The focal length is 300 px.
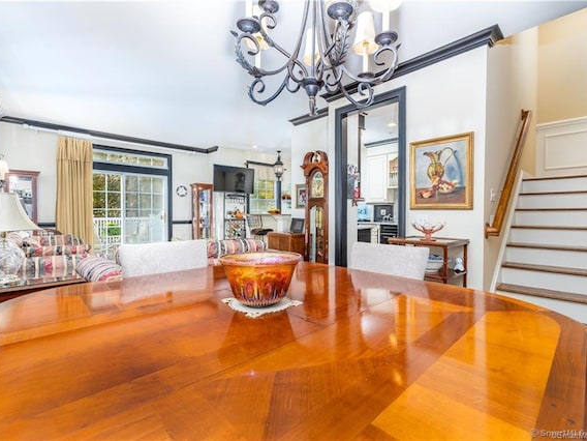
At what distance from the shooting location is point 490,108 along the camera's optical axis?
2612 millimetres

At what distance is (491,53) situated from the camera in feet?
8.36

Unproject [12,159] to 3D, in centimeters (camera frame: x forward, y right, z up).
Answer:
(516, -461, 100)

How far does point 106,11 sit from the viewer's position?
2342 millimetres

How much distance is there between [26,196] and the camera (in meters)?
5.20

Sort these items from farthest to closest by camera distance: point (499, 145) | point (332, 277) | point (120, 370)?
point (499, 145), point (332, 277), point (120, 370)

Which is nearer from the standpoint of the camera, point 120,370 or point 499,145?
point 120,370

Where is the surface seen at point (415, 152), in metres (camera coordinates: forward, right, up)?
(3.00, 1.26, 0.69)

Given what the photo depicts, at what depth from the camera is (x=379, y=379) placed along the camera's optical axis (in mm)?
585

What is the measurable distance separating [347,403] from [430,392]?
0.16 meters

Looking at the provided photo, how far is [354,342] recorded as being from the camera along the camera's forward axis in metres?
0.75

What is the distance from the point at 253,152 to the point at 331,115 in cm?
401

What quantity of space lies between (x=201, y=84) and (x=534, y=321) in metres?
3.76

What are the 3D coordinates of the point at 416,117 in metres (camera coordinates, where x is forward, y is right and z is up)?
(3.00, 1.27, 1.06)

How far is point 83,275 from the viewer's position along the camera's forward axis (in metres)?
2.24

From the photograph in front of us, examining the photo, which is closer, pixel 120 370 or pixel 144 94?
pixel 120 370

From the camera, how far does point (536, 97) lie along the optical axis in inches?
170

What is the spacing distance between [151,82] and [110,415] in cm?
382

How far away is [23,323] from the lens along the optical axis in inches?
35.3

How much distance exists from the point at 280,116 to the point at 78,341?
4.42 metres

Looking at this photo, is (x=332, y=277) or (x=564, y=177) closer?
(x=332, y=277)

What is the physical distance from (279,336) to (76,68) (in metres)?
3.78

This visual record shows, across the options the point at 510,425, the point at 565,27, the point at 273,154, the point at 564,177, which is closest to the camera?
the point at 510,425
